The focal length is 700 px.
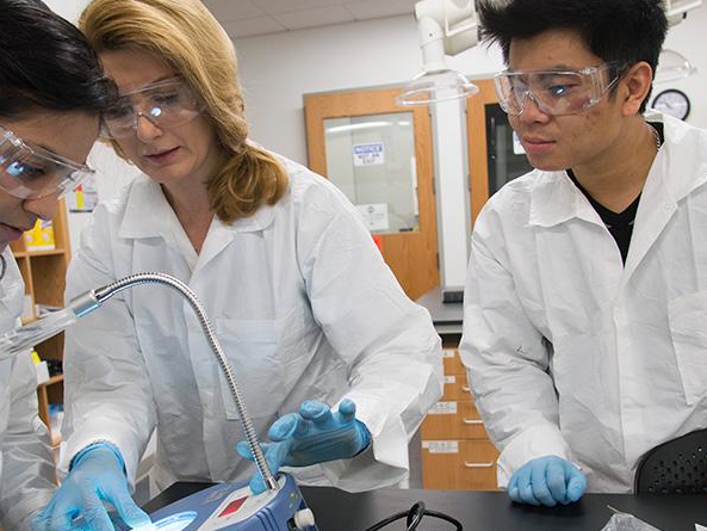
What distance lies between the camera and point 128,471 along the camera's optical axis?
1191mm

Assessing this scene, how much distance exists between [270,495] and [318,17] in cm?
526

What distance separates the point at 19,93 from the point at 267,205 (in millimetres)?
614

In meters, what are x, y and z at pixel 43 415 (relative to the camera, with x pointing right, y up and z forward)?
(-1.53, -0.74, 3.31)

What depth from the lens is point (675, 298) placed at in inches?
55.6

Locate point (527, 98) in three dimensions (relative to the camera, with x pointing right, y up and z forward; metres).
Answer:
(0.33, 0.32, 1.42)

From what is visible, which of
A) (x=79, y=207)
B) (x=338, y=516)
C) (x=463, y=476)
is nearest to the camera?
(x=338, y=516)

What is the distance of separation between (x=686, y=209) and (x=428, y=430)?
187 cm

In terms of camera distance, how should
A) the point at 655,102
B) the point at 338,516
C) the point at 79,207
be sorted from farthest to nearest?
the point at 655,102
the point at 79,207
the point at 338,516

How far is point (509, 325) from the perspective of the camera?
155cm

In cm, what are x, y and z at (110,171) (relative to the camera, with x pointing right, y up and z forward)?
(-99, 39, 278)

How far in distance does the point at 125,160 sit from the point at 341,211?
45 centimetres

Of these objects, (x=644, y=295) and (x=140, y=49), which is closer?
(x=140, y=49)

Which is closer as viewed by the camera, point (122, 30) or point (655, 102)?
point (122, 30)

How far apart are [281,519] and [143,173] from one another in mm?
838

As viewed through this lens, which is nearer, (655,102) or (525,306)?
(525,306)

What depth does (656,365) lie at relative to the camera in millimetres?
1428

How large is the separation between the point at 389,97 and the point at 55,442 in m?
3.76

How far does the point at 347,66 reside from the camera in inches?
233

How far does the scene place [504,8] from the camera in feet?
4.65

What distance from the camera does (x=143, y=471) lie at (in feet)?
12.1

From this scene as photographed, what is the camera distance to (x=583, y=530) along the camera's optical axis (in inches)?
39.6

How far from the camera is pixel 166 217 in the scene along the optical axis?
1423mm
